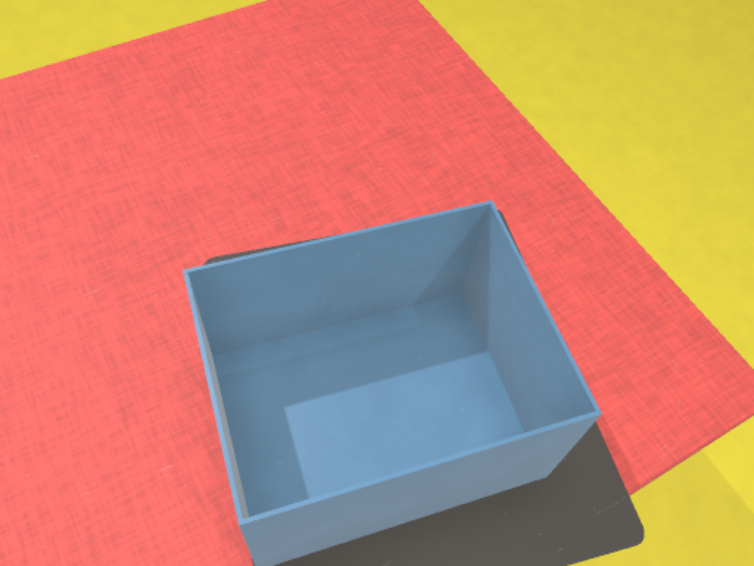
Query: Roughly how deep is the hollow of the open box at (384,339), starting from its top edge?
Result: 0.147 m
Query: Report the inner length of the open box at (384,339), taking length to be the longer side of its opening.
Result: 0.257 m
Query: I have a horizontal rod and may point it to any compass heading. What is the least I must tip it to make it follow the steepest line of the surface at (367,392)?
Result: 0°
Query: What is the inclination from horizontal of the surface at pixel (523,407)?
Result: 90°
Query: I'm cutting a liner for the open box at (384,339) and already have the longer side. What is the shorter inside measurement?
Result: 0.196 m
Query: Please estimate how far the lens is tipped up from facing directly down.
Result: 32°
